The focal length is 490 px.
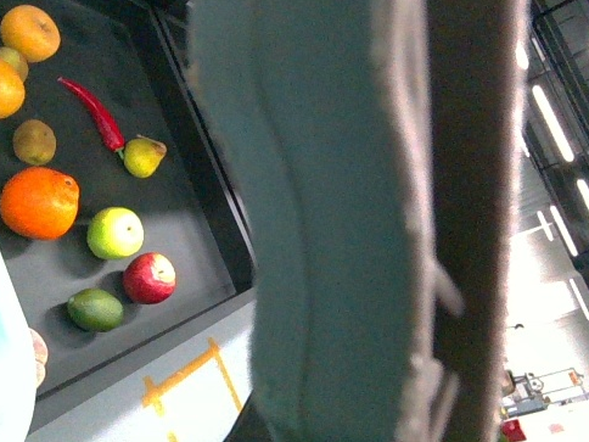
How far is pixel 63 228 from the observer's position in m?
0.626

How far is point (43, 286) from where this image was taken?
0.629m

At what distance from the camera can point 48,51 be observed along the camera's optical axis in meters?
0.740

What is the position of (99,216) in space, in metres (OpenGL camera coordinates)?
(-0.298, 0.007, -0.728)

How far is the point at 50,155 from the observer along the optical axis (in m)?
0.685

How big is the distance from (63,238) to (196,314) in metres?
0.299

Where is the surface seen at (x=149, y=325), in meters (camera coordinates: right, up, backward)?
(-0.237, -0.170, -0.779)

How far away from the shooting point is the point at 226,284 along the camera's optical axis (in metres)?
1.073

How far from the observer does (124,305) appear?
29.57 inches

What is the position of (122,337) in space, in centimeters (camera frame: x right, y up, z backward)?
(-25.9, -17.6, -71.7)

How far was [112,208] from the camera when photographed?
0.742 meters

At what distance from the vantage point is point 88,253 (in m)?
0.725

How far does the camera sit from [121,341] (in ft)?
2.333
